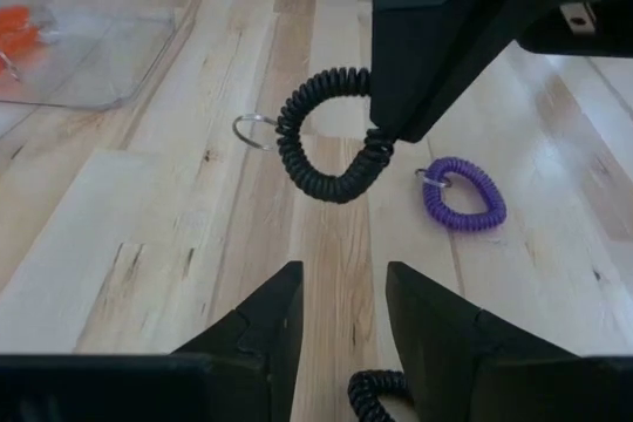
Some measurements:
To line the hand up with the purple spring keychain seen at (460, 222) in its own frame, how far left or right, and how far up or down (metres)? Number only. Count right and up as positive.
(+0.071, -0.020)
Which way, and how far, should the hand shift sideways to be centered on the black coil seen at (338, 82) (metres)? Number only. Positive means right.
-0.002
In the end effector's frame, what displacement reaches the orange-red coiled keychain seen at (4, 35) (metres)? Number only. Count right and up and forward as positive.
(-0.255, +0.087, +0.229)
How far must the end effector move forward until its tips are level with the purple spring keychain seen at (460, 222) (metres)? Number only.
0.100
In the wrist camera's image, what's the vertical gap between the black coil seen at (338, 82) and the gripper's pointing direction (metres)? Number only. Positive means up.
+0.054
